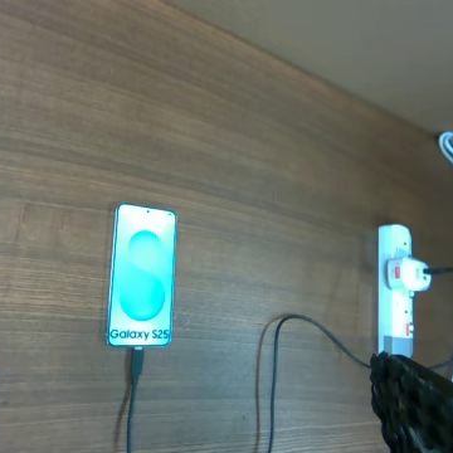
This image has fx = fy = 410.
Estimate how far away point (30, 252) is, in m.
0.382
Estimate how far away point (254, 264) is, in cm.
51.8
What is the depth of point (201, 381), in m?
0.455
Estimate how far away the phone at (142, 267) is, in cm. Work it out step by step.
Actual span: about 14.5 cm
Edge pixels: (139, 344), (145, 206)
Apparent span = sqrt((145 - 139)^2 + (344 - 206)^2) = 138 px
Depth = focal length * actual span / apparent span = 410 * 14.5 / 138 = 43.1 cm
